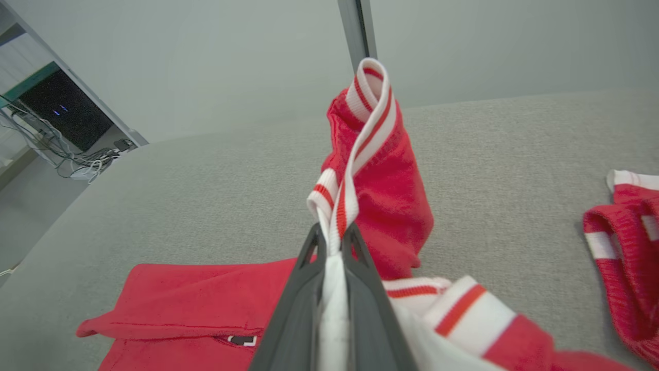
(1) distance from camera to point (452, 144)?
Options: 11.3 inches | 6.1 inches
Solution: 11.3 inches
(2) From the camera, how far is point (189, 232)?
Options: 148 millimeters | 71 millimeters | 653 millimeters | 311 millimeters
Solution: 311 millimeters
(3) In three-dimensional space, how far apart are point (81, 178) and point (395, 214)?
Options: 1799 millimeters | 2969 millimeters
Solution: 1799 millimeters
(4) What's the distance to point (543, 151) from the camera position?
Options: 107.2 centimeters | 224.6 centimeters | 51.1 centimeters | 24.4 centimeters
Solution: 24.4 centimeters
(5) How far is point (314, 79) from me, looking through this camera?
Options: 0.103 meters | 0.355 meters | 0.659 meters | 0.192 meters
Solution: 0.659 meters
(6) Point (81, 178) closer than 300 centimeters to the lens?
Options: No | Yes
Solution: Yes
